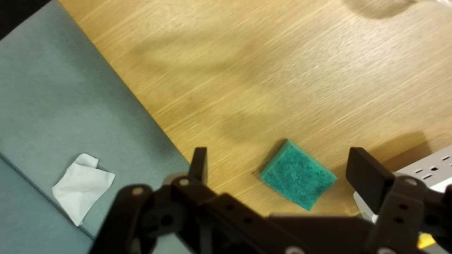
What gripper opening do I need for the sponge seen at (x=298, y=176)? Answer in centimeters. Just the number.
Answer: 8.8
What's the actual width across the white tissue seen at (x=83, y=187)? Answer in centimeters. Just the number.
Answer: 9.8
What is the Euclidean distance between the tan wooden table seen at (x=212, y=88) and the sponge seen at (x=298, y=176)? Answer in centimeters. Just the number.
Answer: 16.0
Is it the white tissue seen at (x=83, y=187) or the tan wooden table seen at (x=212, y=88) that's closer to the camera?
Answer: tan wooden table
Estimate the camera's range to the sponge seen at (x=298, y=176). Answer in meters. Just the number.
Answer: 0.340
